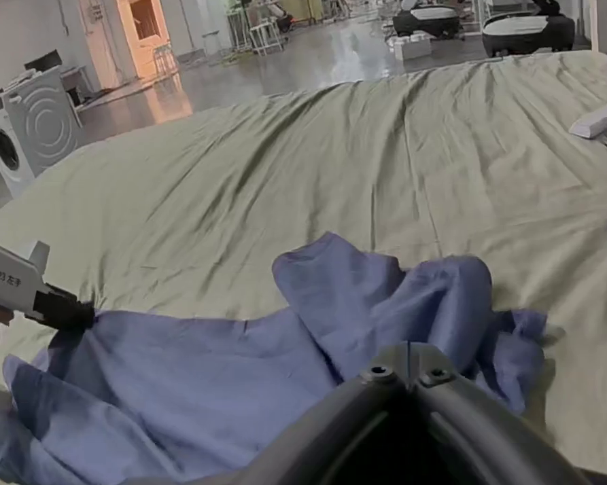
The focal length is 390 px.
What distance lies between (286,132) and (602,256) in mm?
669

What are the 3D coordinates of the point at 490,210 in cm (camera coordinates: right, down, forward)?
(22.5, -3.6, 42.8)

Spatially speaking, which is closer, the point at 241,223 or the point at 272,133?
the point at 241,223

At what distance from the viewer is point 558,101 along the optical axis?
0.602 meters

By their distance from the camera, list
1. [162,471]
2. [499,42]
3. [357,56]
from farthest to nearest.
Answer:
[357,56] → [499,42] → [162,471]

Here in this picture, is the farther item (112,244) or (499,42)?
(499,42)

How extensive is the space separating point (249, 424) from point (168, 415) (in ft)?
0.282

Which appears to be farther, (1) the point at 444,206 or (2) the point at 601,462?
(1) the point at 444,206

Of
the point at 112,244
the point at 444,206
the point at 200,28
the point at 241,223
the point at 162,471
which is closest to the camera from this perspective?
the point at 162,471

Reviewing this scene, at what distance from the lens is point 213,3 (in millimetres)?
6293

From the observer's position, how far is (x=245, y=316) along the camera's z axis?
41.8 centimetres

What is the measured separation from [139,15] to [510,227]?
27.187 ft

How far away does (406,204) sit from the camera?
0.491 m

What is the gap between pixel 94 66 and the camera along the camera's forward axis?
6410 millimetres

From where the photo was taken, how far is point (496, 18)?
2309 mm

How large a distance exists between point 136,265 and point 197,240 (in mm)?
102

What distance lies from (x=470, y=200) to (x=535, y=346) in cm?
24.1

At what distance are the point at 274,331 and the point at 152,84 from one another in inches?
264.03

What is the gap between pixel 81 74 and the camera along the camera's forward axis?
642.6 cm

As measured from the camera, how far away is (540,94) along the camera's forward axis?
2.129 feet

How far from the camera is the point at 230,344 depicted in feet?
1.290

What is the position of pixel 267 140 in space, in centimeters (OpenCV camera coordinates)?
(-8.3, -21.6, 81.9)

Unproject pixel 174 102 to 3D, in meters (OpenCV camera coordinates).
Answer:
(-1.639, -1.608, 4.396)
